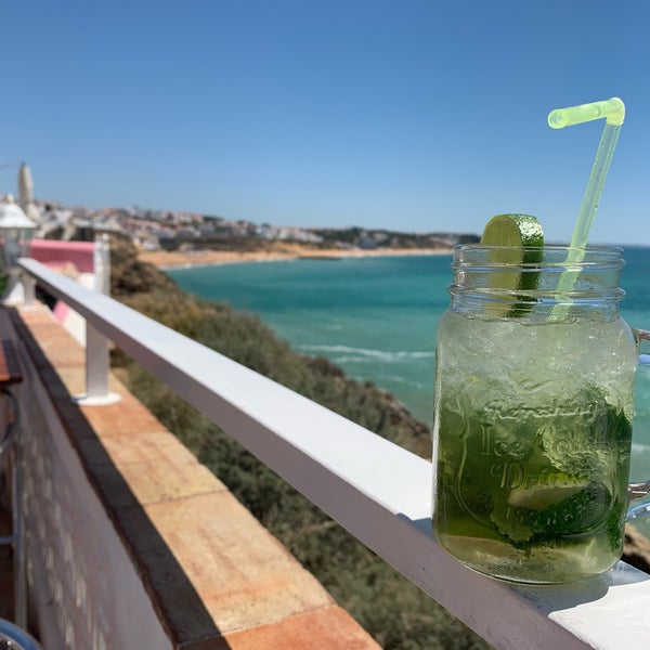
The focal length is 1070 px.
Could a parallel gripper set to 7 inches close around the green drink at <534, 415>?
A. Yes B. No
A. Yes
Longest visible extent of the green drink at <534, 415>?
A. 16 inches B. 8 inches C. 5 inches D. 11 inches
C. 5 inches
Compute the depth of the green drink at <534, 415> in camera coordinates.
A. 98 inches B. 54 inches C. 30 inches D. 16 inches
D. 16 inches
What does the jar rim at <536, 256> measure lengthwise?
3 inches.
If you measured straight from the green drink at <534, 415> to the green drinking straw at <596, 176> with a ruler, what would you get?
4 inches.
